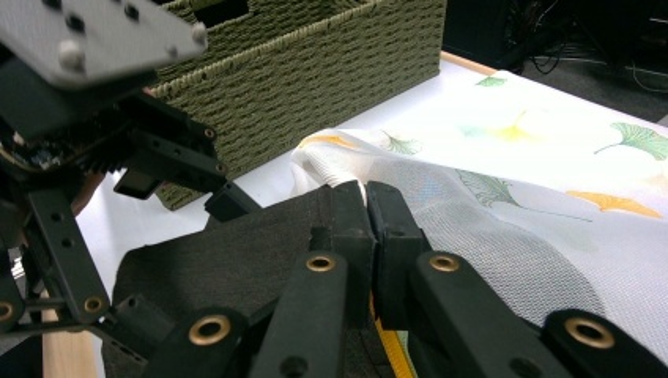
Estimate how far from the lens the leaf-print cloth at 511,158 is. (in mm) The depth of the leaf-print cloth at 511,158 is 321 millimeters.
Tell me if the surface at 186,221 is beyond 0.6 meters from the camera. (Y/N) N
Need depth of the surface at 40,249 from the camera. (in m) The surface at 40,249 is at a depth of 0.115 meters.
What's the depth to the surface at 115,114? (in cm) Looking through the camera, the surface at 115,114 is about 14.2 centimeters away.
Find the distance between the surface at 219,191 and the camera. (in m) From the lens, the surface at 219,191 is about 0.193 meters away.
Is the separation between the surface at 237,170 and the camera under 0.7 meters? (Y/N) Y
